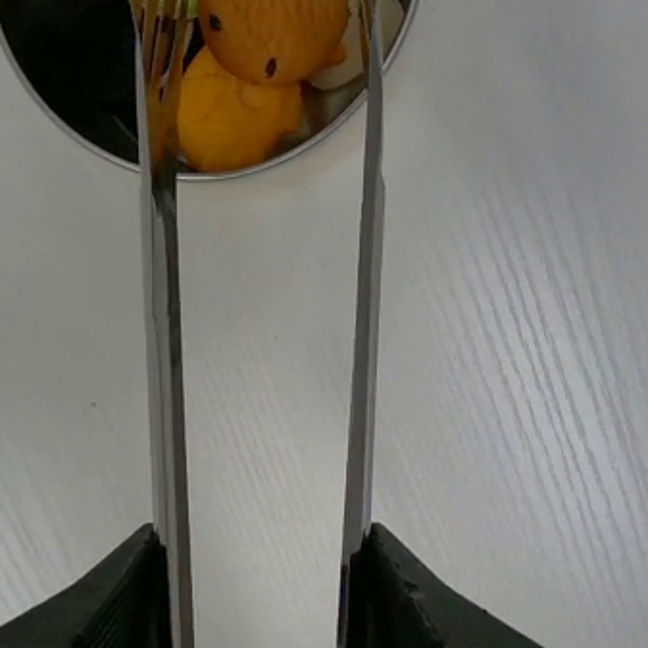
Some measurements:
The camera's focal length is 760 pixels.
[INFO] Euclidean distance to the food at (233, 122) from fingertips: 125mm
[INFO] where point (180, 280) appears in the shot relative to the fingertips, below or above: above
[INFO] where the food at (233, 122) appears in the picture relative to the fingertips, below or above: above
